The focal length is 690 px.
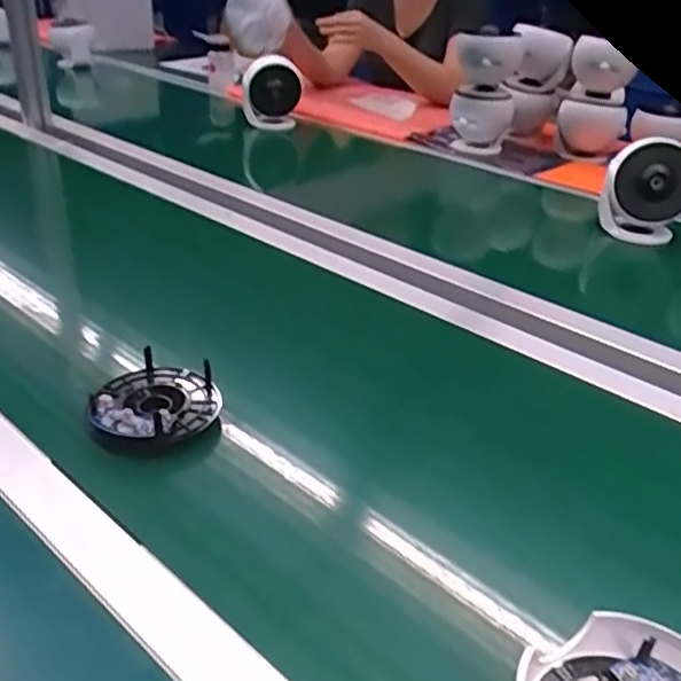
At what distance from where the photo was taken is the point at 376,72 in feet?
5.34

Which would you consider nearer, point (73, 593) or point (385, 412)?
point (73, 593)

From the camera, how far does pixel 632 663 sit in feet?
1.22

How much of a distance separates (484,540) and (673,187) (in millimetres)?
1285

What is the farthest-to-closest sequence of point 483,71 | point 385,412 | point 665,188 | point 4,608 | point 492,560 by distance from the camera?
point 492,560, point 385,412, point 483,71, point 665,188, point 4,608

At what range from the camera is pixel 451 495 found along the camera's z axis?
1.90 metres

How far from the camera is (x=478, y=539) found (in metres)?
1.96

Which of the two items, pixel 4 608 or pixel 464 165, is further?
pixel 464 165

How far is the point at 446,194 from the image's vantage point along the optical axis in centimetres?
137.2

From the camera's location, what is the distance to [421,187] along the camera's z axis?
136.1 centimetres

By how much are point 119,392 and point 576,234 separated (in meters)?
0.97

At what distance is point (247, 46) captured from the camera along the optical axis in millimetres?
1336

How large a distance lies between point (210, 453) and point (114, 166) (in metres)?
0.78

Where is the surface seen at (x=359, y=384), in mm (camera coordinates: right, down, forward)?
(46, 108, 1695)

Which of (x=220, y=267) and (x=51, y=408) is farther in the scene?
(x=220, y=267)

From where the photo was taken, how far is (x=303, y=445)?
174.4 cm

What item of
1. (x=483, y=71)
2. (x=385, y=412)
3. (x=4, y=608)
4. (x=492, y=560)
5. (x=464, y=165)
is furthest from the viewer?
(x=492, y=560)

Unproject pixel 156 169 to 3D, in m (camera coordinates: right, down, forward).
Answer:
(-0.319, -0.297, 1.203)

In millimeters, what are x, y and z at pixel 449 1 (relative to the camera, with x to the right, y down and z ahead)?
(246, -761, 1559)

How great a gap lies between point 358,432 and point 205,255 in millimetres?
661

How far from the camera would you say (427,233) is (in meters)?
1.43

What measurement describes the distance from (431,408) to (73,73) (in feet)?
3.92

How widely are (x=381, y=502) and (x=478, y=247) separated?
0.82m
